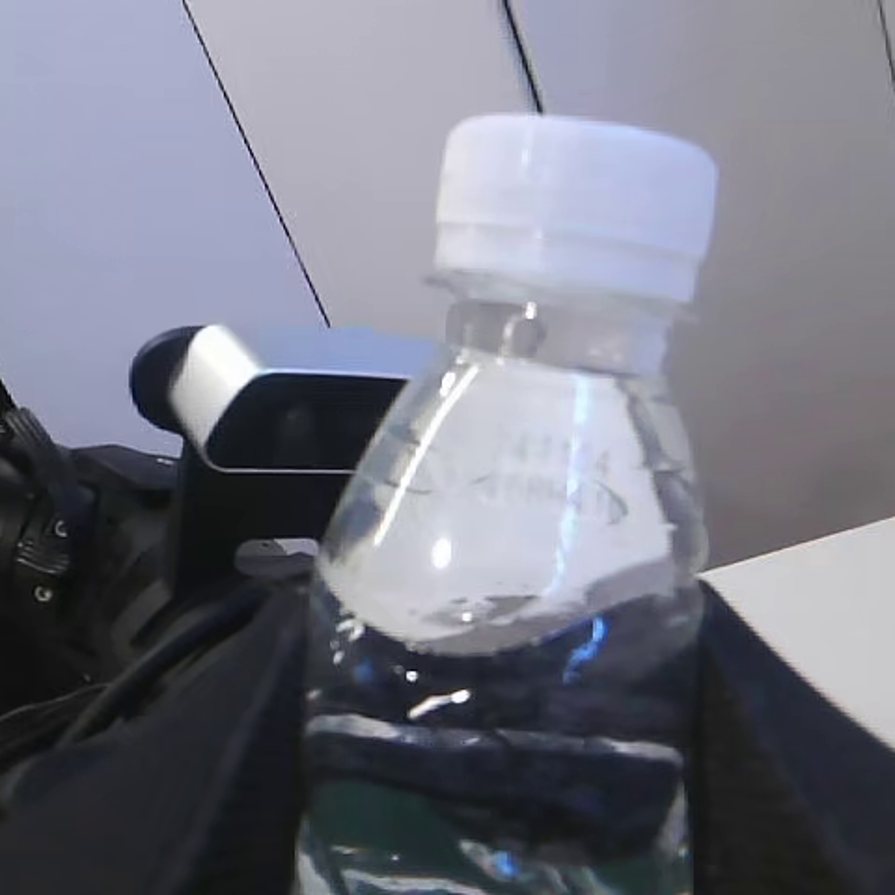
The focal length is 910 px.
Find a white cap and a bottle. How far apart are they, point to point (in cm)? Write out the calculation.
White cap: pixel (577, 204), depth ~ 9.4 cm
Bottle: pixel (506, 606), depth ~ 9.1 cm
Gap across the image ~ 4.1 cm
Depth gap = 9.4 - 9.1 = 0.3 cm
Distance = sqrt(gap across the image**2 + depth gap**2) = sqrt(4.1**2 + 0.3**2) = 4.1 cm
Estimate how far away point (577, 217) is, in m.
0.094
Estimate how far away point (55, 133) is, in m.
1.181
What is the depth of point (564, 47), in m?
1.105
